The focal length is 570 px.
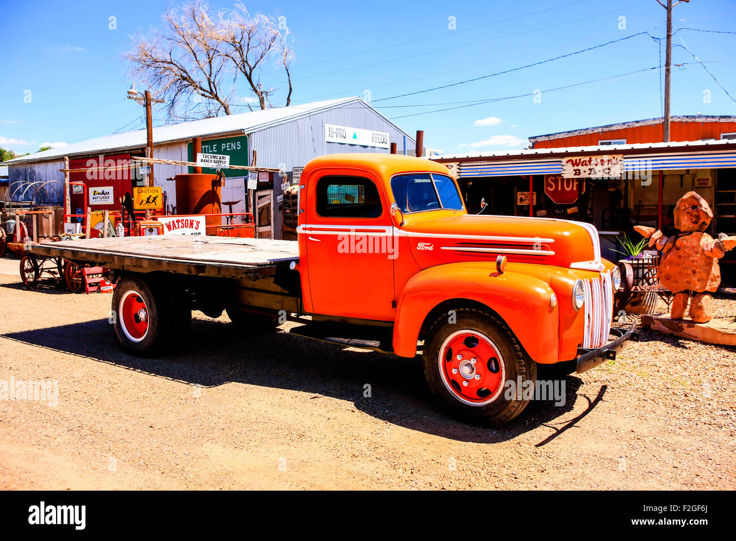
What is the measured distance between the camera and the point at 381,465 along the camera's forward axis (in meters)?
3.93

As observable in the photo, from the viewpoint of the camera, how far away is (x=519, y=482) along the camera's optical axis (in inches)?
145

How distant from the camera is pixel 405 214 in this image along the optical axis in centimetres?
523

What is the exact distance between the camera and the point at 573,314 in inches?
170

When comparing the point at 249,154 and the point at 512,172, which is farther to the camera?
the point at 249,154

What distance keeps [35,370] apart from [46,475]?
9.19ft

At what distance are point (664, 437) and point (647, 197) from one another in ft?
42.8

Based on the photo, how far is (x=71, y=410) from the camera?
16.4 feet

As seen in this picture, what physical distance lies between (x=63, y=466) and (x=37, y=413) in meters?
1.31

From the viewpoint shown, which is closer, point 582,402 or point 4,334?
point 582,402

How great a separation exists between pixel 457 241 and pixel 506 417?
1513mm

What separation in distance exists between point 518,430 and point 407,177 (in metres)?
2.49

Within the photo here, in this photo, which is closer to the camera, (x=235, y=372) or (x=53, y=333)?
(x=235, y=372)

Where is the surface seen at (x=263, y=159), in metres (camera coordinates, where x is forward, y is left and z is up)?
(23.42, 4.32, 4.61)

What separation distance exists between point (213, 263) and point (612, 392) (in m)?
4.16

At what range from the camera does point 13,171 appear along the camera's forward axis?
36844 mm

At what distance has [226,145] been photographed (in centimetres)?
2369

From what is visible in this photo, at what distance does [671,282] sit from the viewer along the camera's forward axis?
7191 millimetres

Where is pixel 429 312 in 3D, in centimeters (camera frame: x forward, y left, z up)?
(485, -53, -36)

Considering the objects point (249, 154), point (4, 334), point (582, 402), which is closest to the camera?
point (582, 402)

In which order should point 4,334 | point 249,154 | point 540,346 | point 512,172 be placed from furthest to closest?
point 249,154 → point 512,172 → point 4,334 → point 540,346

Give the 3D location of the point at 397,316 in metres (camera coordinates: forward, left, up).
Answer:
(4.93, -0.25, -0.40)

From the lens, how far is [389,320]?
530 centimetres
